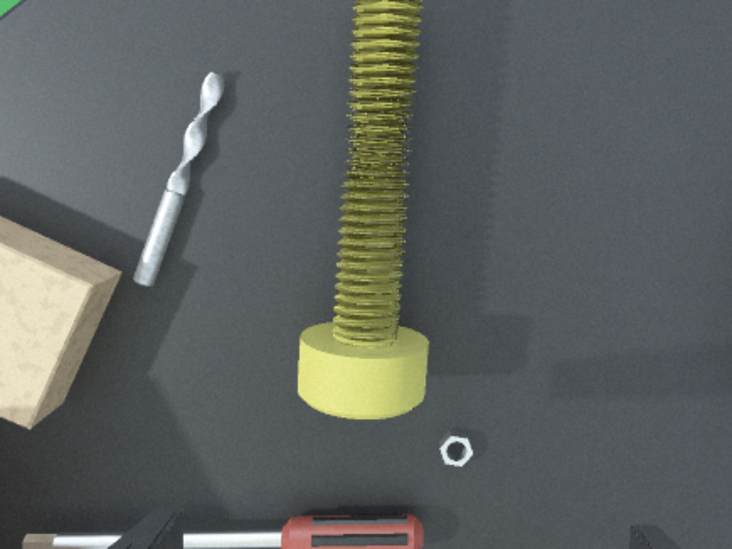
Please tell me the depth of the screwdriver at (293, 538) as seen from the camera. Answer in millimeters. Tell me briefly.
Roughly 224 millimeters.
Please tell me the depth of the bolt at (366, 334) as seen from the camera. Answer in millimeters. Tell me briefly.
Roughly 194 millimeters.
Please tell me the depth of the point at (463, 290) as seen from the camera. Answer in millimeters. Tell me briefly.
Roughly 218 millimeters.
